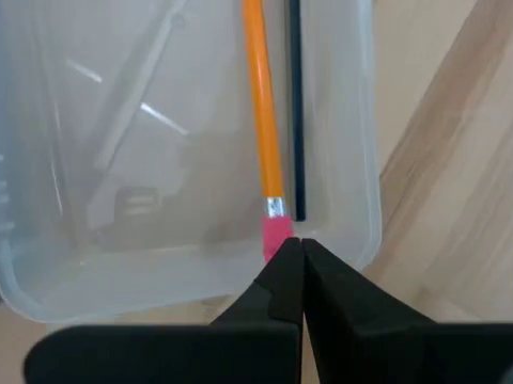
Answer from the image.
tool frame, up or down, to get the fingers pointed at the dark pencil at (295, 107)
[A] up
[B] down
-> [A] up
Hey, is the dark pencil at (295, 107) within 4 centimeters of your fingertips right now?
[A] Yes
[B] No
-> [B] No
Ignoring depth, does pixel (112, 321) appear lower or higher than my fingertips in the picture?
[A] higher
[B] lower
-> [B] lower
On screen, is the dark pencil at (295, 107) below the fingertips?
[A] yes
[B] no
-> [B] no
